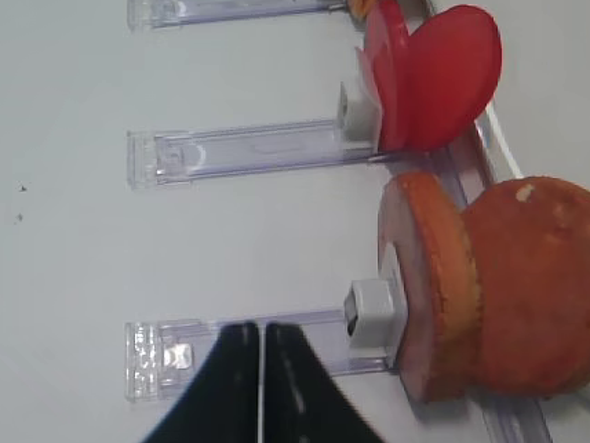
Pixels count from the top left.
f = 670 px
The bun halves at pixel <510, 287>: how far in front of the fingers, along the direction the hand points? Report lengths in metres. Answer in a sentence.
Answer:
Looking down the gripper's axis, the fingertips are behind the bun halves at pixel <510, 287> by 0.151 metres.
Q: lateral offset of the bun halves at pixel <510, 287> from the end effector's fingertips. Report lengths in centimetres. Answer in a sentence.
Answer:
To be in line with the bun halves at pixel <510, 287>, the fingertips should slide 10.9 centimetres to the right.
